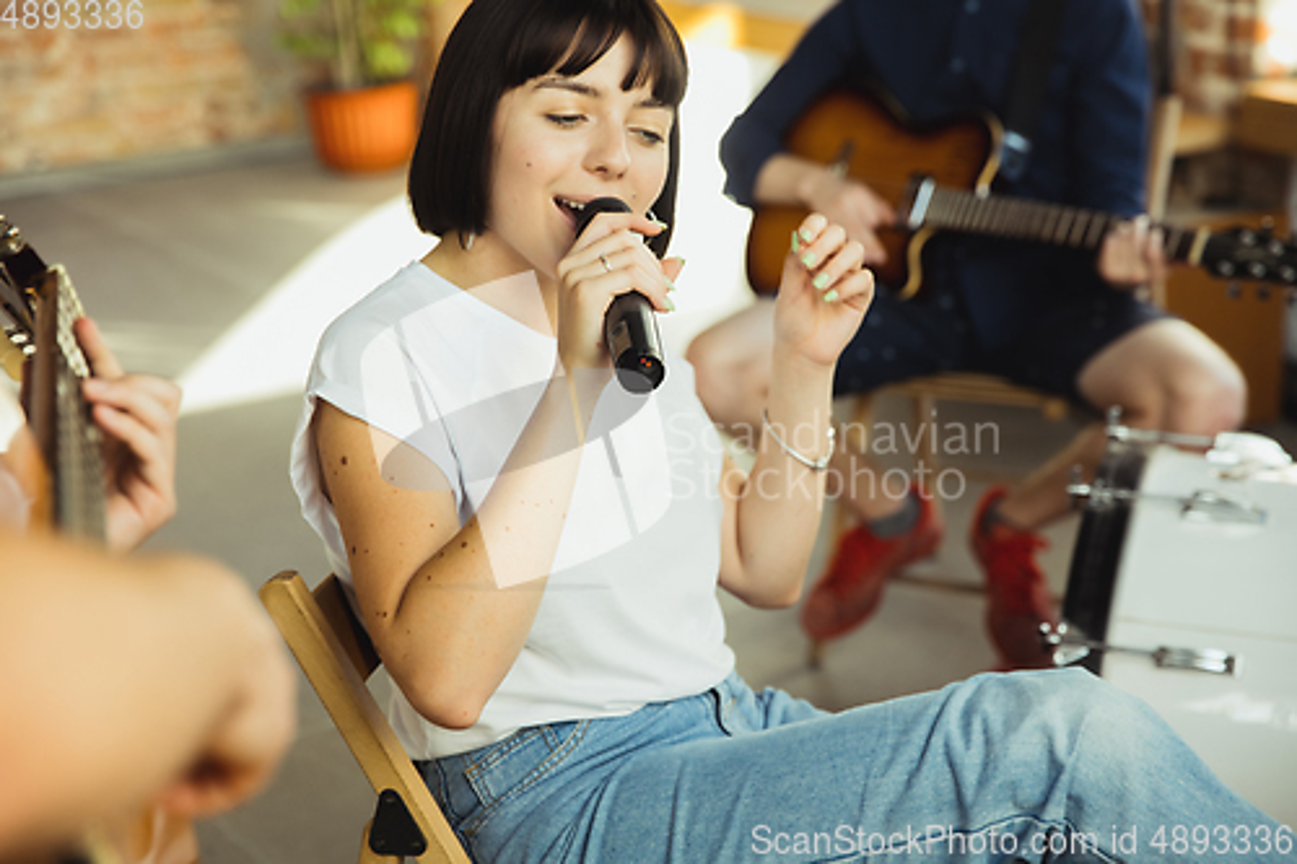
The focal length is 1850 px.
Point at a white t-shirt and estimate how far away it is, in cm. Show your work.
Pixel: (613, 517)
Opposite edges: (374, 294), (691, 694)
Apparent span = √((691 − 374)² + (694 − 294)²) = 510 px
True span ≈ 47.2 cm
Distance from the camera = focal length × true span / apparent span = 1850 × 47.2 / 510 = 171.2 cm
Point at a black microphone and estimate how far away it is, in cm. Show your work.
Pixel: (629, 320)
Opposite edges: (597, 198), (647, 390)
Apparent span = √((647 − 597)² + (390 − 198)²) = 198 px
True span ≈ 15.6 cm
Distance from the camera = focal length × true span / apparent span = 1850 × 15.6 / 198 = 145.8 cm
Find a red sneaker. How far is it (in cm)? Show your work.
Pixel: (1012, 587)
Opposite edges: (992, 489), (1031, 668)
Apparent span = √((1031 − 992)² + (668 − 489)²) = 183 px
True span ≈ 26.9 cm
Distance from the camera = focal length × true span / apparent span = 1850 × 26.9 / 183 = 271.9 cm
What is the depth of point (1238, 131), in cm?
364.6
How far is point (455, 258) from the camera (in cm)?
177.4
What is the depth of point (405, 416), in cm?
162.8
